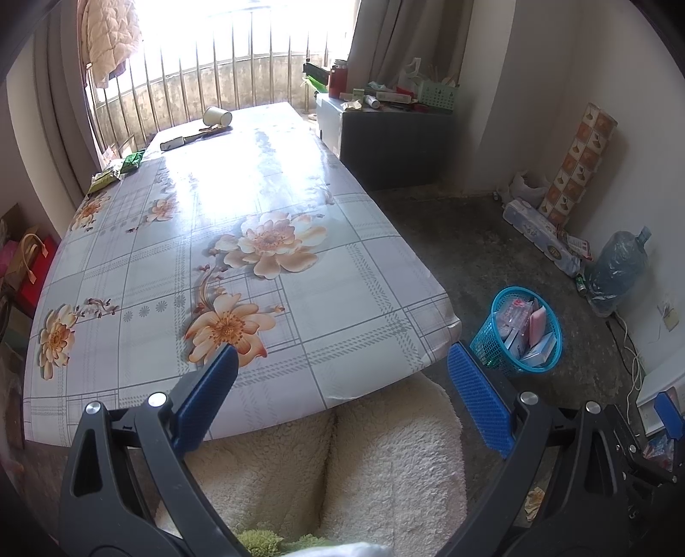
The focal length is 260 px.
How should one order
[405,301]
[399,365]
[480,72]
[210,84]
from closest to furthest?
[399,365] → [405,301] → [480,72] → [210,84]

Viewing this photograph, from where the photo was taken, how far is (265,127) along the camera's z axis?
555 millimetres

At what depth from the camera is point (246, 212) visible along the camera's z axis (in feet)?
1.096

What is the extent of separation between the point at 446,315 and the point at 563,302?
3.482ft

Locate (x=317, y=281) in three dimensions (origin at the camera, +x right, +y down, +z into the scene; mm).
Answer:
(-27, 9, 266)

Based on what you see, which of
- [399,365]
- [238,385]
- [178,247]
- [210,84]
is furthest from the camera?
[210,84]

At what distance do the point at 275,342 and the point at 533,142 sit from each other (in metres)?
1.619

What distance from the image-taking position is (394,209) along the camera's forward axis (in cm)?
113.2

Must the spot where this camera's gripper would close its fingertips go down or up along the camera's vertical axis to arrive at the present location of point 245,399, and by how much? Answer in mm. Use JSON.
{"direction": "down", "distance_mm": 69}

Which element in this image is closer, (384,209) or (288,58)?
(384,209)

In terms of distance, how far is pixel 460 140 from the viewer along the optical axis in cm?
113.8

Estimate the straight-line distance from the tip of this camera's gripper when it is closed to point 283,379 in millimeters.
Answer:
101

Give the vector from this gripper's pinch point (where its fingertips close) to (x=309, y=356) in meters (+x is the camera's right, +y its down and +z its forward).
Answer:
(-0.029, 0.037, 0.085)

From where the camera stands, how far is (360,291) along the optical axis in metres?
0.260

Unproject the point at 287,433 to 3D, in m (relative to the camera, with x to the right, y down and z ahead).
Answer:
(-0.049, 0.140, 0.194)

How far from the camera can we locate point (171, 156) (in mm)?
465

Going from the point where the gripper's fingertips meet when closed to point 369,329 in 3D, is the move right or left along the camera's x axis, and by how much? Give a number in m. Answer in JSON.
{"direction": "right", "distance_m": 0.023}

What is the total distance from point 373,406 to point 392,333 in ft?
0.234

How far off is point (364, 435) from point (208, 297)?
205 millimetres

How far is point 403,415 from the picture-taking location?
0.209m

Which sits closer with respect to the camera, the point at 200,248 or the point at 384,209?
the point at 200,248

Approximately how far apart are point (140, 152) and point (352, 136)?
766mm

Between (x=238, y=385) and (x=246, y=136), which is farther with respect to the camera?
(x=246, y=136)

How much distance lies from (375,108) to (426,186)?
53.2cm

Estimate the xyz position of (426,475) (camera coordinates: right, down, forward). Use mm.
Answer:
(71, 176, 169)

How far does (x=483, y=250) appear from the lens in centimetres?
101.1

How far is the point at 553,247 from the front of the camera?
0.981 metres
